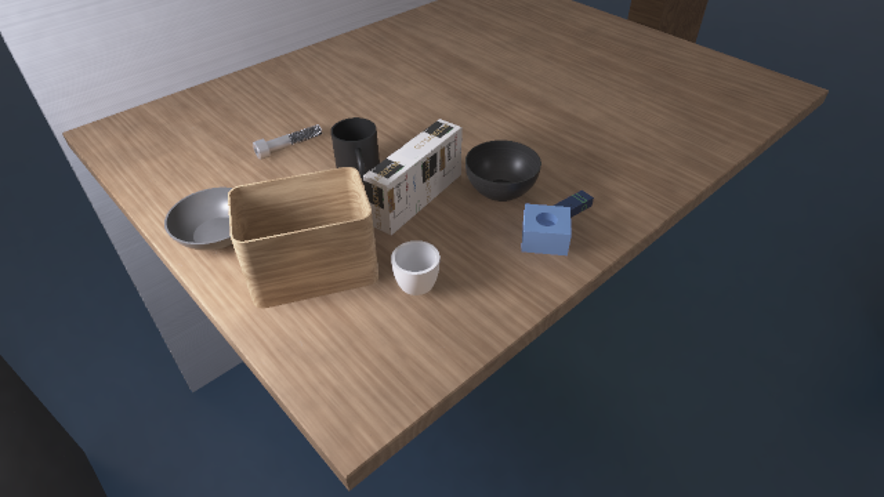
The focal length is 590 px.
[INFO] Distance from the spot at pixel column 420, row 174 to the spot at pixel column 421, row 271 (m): 0.176 m
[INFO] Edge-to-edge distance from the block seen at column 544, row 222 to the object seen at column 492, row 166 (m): 0.026 m
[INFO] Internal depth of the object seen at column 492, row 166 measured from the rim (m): 0.054 m
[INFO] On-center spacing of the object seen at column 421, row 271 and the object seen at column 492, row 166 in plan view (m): 0.227 m
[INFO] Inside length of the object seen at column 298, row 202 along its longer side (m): 0.159 m
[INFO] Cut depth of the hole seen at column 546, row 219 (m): 0.013 m
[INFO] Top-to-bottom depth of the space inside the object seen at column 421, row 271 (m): 0.043 m
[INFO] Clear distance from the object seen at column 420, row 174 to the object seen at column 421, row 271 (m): 0.069 m
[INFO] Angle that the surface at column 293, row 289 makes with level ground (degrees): 90°
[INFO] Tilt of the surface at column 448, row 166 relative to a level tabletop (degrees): 90°
